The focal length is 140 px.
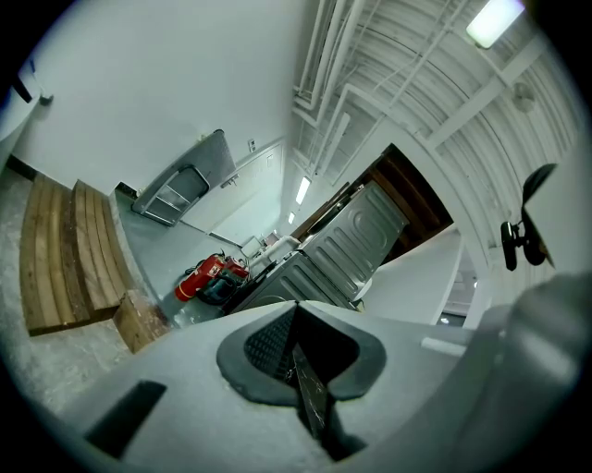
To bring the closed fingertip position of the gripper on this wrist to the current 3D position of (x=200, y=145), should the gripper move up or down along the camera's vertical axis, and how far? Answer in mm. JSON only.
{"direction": "up", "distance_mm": 847}

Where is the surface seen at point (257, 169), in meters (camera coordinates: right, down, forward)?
(-0.691, -1.127, 2.307)

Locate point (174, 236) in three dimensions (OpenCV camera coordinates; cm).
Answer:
(-146.5, 3.7, 136.6)

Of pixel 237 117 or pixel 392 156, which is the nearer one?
pixel 237 117

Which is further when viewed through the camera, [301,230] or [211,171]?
[301,230]

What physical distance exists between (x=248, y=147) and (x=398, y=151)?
1.920 meters

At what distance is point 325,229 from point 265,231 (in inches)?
181.01

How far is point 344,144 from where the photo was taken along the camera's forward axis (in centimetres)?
188.4

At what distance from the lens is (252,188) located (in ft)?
8.835

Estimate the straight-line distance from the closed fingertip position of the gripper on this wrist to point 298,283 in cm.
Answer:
72.2

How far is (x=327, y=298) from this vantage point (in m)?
0.792

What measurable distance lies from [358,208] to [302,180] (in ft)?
7.964

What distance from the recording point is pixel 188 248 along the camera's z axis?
1.530m

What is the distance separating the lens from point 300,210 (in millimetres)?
4632

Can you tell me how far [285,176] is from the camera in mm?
3291

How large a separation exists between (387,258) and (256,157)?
2597 mm

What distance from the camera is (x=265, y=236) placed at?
17.020ft

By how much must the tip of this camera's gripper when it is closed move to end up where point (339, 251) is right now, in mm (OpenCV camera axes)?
(259, 66, 749)

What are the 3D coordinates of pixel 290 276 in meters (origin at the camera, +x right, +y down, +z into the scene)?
(-0.034, 0.256, 0.793)

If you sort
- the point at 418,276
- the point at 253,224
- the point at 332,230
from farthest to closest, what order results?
1. the point at 253,224
2. the point at 418,276
3. the point at 332,230

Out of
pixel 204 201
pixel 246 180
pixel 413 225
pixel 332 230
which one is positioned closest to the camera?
pixel 332 230

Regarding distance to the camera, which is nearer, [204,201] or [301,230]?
[204,201]

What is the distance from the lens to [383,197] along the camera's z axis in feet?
3.282

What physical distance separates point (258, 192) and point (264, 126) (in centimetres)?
154.7

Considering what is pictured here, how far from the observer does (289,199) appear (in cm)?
436.0

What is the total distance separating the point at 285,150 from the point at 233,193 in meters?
1.260

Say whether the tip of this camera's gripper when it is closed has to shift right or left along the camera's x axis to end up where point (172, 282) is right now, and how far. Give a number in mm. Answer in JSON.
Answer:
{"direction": "left", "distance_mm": 955}
